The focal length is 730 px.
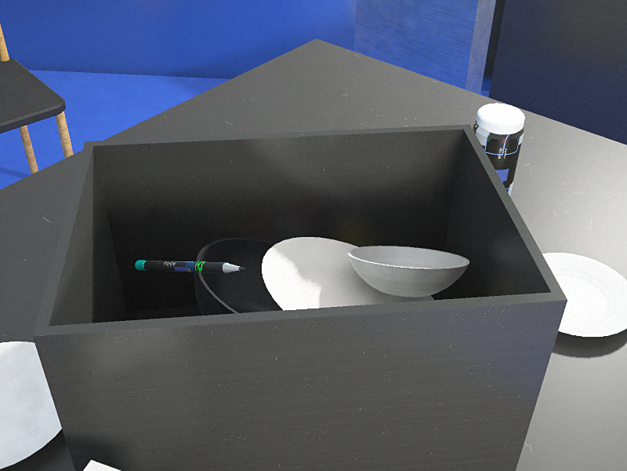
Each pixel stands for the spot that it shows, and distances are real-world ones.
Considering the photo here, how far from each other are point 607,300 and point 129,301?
21.63 inches

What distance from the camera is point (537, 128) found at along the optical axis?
1176 millimetres

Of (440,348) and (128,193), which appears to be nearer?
(440,348)

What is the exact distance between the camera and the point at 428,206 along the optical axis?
784 mm

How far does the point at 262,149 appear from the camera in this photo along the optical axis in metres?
0.719

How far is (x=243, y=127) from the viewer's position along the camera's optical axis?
1.168 meters

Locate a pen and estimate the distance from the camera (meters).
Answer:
[186, 266], 0.630 meters

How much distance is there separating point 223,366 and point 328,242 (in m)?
0.230

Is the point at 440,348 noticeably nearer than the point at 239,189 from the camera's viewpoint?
Yes

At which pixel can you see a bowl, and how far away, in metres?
(407, 275), 0.635 metres

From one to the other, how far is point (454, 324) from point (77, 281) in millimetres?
305

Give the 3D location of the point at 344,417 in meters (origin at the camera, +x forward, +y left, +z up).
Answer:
(0.589, -0.025, -0.146)

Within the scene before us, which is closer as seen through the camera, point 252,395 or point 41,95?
point 252,395

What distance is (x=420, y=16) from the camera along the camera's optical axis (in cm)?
209.6

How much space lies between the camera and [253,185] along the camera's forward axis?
74.4cm

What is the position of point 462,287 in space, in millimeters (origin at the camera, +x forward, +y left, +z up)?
(763, -156, -54)

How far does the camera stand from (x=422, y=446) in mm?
625

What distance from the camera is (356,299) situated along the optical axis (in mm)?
679

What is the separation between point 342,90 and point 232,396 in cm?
81.5
